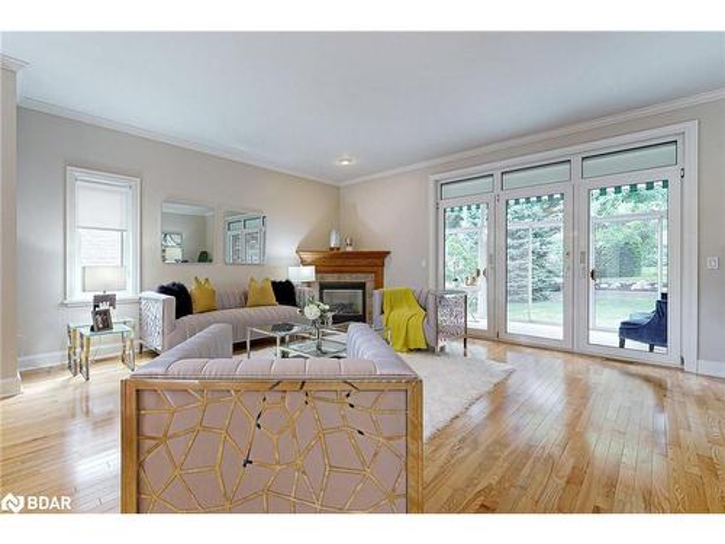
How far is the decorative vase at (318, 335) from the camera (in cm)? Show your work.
Endpoints: (317, 319), (319, 354)
Real size ≈ 31.7 cm
Size in the image = √((319 − 317)² + (354 − 319)²) = 35 px
Focal length ≈ 350 px
Distance from the camera = focal length × real size / size in the image = 350 × 31.7 / 35 = 317.0 cm
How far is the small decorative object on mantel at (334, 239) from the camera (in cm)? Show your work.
Endpoints: (334, 229), (334, 250)
Real size ≈ 37.4 cm
Size in the image = 250 − 229 = 21 px
Distance from the camera = focal length × real size / size in the image = 350 × 37.4 / 21 = 623.3 cm
